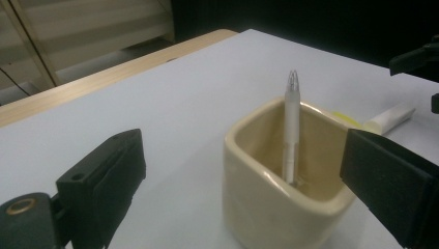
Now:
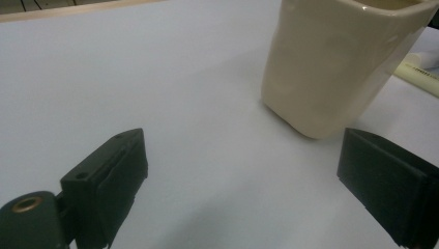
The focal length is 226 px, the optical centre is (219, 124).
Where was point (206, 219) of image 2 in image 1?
out of view
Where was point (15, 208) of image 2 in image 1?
on the gripper
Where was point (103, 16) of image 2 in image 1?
[54, 115]
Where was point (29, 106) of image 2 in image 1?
out of view
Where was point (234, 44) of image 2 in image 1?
[195, 131]
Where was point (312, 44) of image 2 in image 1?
[259, 207]
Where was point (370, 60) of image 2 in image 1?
[321, 233]
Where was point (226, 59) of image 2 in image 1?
[187, 157]
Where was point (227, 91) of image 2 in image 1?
[189, 210]
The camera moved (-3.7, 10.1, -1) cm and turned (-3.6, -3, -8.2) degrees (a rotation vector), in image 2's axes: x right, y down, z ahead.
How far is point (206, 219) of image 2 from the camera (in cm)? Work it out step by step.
Same point in image 1: out of view, so can't triangulate
Estimated depth ≈ 14.3 cm
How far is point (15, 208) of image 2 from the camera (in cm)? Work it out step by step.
Same point in image 1: it moves with the camera, so can't triangulate
Estimated depth ≈ 5.5 cm
